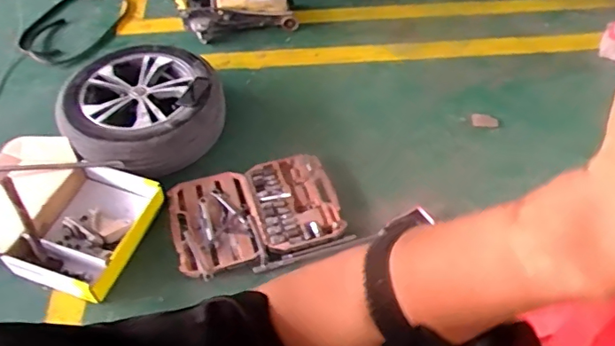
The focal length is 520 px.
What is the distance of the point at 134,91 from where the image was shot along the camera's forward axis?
1.833 m

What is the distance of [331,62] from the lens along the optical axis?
7.233 feet

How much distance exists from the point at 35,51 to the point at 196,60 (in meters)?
0.780

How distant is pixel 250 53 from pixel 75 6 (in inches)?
30.54

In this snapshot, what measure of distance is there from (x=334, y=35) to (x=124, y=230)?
4.258ft

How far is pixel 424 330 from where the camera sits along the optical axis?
27.4 centimetres

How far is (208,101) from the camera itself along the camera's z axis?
1.843 meters

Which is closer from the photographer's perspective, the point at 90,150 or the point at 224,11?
the point at 90,150

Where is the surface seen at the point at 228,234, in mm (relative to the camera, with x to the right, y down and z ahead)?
(-260, 202, 1708)

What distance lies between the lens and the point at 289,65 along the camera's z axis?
2199mm

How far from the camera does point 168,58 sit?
1.905m

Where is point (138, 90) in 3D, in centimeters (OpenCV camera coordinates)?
(-59.6, -29.3, 184.4)

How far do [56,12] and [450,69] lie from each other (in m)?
1.648

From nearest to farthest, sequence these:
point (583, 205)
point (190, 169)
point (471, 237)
point (583, 205) → point (471, 237) → point (190, 169)

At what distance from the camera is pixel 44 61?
208.0 centimetres

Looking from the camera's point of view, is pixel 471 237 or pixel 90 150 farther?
pixel 90 150

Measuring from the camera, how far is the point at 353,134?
82.58 inches

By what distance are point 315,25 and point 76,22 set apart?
1.048 m

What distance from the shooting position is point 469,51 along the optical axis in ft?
7.793

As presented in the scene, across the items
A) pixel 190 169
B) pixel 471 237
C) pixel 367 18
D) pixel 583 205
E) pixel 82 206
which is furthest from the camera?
pixel 367 18

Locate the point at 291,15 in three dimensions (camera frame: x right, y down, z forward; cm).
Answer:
(-6.9, -69.6, 231.1)

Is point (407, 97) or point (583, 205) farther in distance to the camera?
point (407, 97)

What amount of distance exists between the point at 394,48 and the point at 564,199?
2.237 metres
